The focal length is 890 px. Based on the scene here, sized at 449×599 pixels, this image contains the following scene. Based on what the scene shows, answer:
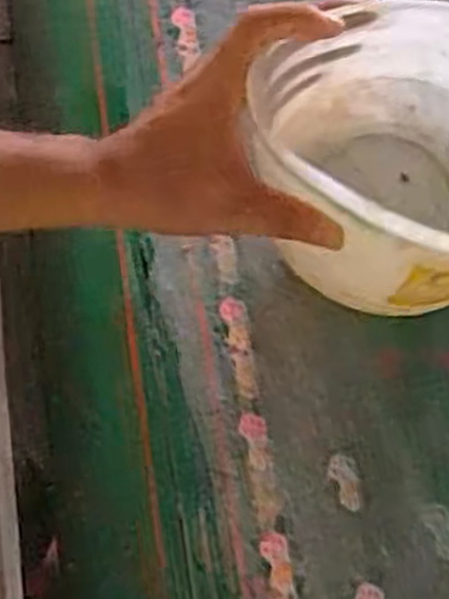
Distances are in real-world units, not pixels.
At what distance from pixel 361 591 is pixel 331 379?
0.13 meters

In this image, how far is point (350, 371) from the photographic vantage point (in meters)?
0.58

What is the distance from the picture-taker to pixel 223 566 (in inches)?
21.61

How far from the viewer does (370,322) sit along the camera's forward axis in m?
0.59

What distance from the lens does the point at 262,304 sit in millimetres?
597

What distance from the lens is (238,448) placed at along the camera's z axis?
568 millimetres

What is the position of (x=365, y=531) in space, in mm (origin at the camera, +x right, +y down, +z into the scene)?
(86, 140, 554)

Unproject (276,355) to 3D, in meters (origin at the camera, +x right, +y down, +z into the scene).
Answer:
(0.034, 0.036, 0.587)

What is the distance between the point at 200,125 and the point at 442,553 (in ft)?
0.97

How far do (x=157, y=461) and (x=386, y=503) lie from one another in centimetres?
14.4

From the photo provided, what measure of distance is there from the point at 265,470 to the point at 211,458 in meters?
0.03

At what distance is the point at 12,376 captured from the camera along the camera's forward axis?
1.913 ft

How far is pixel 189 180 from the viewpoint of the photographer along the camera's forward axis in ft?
1.50

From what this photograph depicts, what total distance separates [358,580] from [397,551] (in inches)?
1.15

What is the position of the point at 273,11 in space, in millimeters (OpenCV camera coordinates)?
(25, -146, 440)

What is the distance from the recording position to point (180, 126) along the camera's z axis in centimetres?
45.7

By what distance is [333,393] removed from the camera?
1.900 ft
